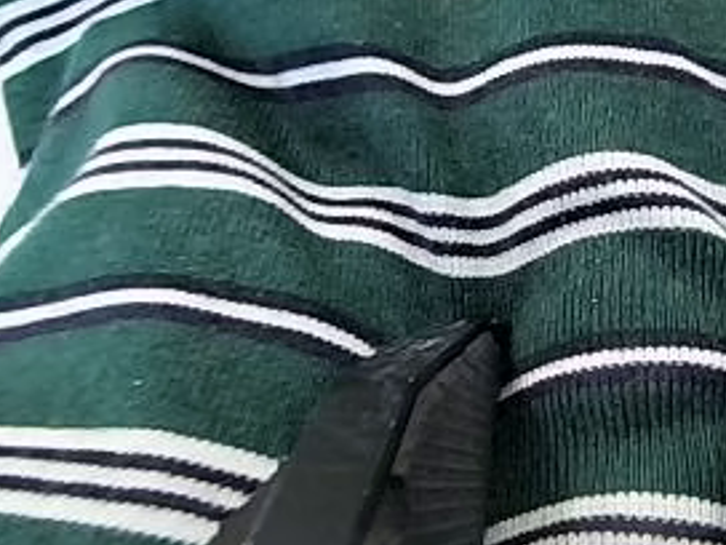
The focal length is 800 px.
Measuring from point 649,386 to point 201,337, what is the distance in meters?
0.049

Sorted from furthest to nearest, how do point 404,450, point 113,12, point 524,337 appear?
point 113,12
point 524,337
point 404,450

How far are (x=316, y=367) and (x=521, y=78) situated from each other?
50mm

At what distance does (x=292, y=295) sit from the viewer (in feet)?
0.328

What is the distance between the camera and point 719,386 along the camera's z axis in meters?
0.082

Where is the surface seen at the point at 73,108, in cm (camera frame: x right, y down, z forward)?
(-4.0, -2.3, 12.9)

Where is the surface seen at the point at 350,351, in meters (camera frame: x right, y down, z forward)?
(-0.001, 0.009, 0.099)

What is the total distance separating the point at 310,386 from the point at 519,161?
0.131 ft

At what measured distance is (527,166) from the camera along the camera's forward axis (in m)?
0.106

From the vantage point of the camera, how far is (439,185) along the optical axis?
0.111m

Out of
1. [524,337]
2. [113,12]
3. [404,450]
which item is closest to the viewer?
[404,450]

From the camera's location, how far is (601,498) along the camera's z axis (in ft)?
0.268

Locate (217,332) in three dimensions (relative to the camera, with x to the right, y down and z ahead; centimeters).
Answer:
(-1.5, 0.7, 9.5)

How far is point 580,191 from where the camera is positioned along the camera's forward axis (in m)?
0.101

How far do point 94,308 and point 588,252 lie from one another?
56 mm

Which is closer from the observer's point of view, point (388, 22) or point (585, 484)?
point (585, 484)

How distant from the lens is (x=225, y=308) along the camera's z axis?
3.82 inches

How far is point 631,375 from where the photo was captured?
8.5cm

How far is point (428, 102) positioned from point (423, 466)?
2.42 inches

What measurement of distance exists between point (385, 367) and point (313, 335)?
0.060 ft

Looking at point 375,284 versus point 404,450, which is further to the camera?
point 375,284

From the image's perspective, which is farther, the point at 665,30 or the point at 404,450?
the point at 665,30

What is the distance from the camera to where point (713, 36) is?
11.5 cm
